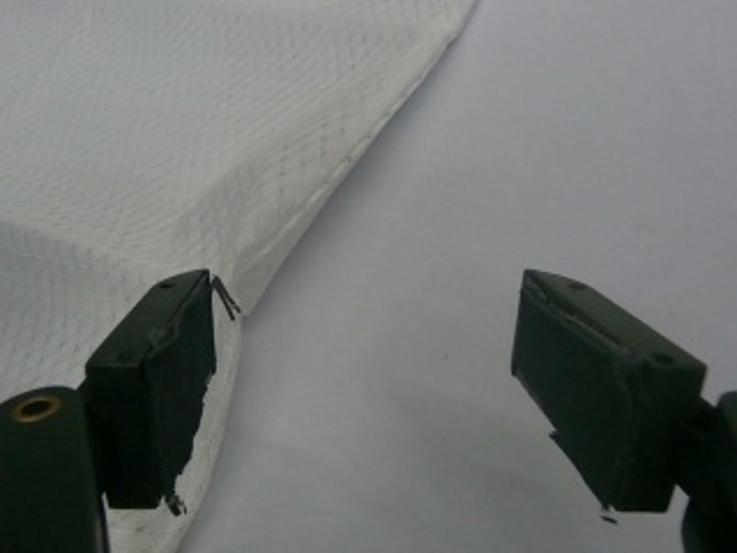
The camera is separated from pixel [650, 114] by 20.7 centimeters.
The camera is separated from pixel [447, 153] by 20.2 centimeters.
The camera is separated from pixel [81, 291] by 17.5 centimeters.
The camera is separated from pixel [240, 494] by 14.2 centimeters.
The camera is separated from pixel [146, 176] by 20.2 centimeters.
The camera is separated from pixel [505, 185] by 19.3 centimeters.
